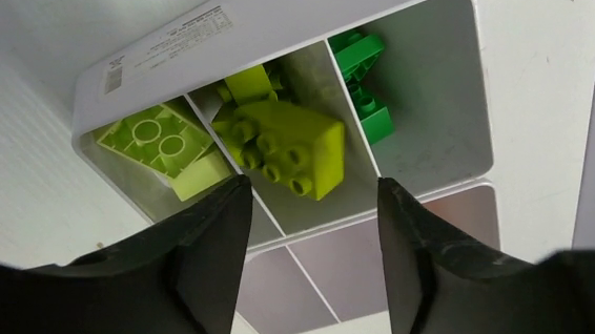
Of the two objects the dark green brick at pixel (376, 125) and the chunky lime plastic brick at pixel (286, 146), the farther one from the fingertips is the dark green brick.
For it to be horizontally centred in the picture, the flat lime brick at pixel (158, 141) would have to travel to the right.
